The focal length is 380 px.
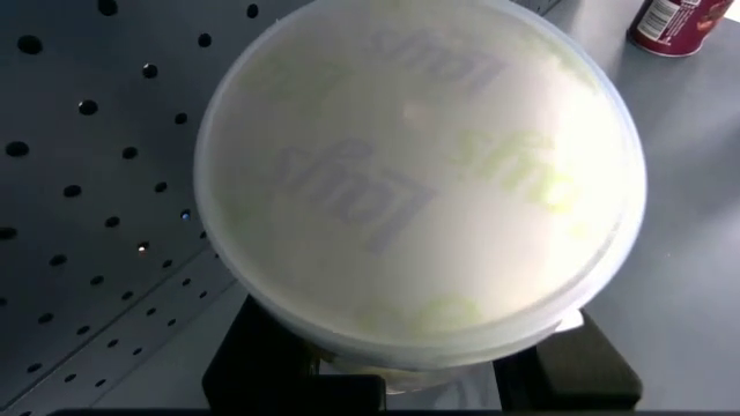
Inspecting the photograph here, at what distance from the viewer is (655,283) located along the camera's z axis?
9.47 inches

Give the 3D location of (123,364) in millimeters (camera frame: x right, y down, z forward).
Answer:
(-155, 91, 231)

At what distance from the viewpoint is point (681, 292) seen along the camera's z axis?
23.6 cm

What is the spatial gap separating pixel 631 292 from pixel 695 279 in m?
0.043

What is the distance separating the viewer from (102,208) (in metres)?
0.167

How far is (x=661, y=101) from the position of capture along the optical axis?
32.3 cm

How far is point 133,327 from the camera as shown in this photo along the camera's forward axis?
223 mm

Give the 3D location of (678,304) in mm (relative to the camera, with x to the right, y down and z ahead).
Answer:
(190, 53, 233)

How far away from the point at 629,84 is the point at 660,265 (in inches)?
7.11

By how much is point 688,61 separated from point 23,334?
53.0cm

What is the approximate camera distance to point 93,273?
0.183 meters

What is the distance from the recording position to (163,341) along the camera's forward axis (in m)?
0.245

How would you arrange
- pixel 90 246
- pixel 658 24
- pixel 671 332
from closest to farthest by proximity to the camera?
1. pixel 90 246
2. pixel 671 332
3. pixel 658 24

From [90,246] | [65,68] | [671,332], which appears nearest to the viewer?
[65,68]

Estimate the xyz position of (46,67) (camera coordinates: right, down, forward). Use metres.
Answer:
(-0.109, -0.051, 0.123)

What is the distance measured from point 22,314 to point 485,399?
0.775 ft

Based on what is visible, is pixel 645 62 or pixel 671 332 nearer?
pixel 671 332

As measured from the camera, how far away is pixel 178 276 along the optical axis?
0.743 feet

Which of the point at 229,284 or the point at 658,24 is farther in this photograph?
the point at 658,24

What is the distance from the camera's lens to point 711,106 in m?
0.317

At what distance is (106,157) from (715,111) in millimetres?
433

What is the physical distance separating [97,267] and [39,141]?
73 millimetres
